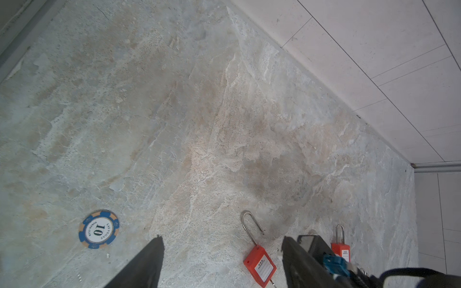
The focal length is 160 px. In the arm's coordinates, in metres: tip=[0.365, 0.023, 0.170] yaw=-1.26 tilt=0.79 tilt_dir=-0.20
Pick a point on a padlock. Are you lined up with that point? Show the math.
Padlock: pixel (341, 249)
Going straight down, the gripper lands at: (171, 211)
Gap right in the image ≈ 0.379 m
Gap up in the image ≈ -0.096 m
Image right, in the arm's axes = (cos(yaw), sin(yaw)) = (cos(-1.26), sin(-1.26)) = (0.306, -0.952)
Image up, in the arm's axes = (-sin(yaw), cos(yaw)) = (0.952, 0.306)
Move = gap right * image right + gap up * image up = 0.379 * (0.306, -0.952) + (-0.096) * (0.952, 0.306) = (0.025, -0.390) m
New position = tip + move = (0.365, 0.023) + (0.025, -0.390) = (0.390, -0.367) m
Distance to move = sqrt(0.025^2 + (-0.390)^2) = 0.391 m
Lined up (within 0.02 m)? 0.391 >= 0.02, so no
